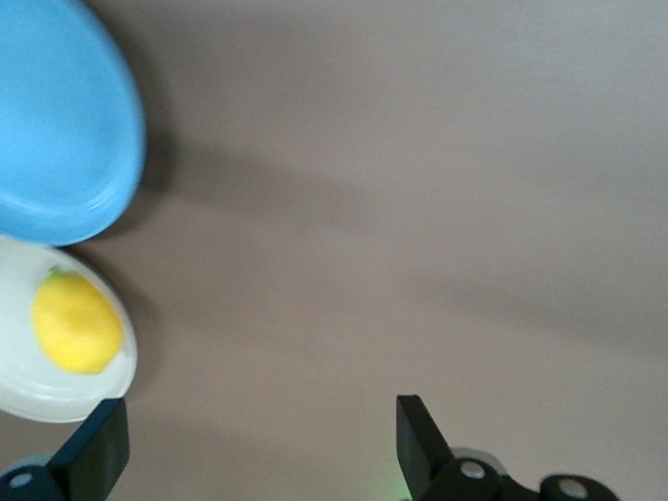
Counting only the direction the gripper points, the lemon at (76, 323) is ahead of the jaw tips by 19.7 centimeters.
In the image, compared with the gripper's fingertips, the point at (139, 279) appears higher.
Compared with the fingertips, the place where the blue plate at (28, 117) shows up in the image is higher.
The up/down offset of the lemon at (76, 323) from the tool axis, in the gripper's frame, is 3.3 centimeters down.
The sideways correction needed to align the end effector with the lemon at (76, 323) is 16.0 centimeters left.
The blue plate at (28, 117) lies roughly 28.2 centimeters from the fingertips.
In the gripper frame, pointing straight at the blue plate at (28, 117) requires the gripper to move up.
